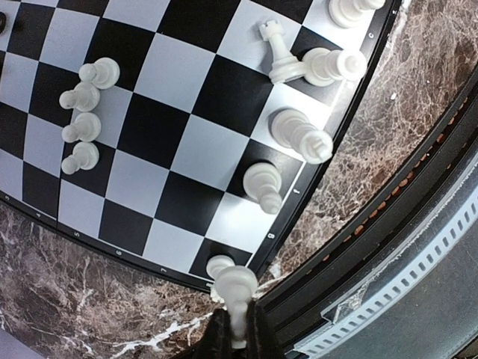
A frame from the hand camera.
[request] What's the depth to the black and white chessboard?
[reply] The distance from the camera to the black and white chessboard is 119 millimeters.
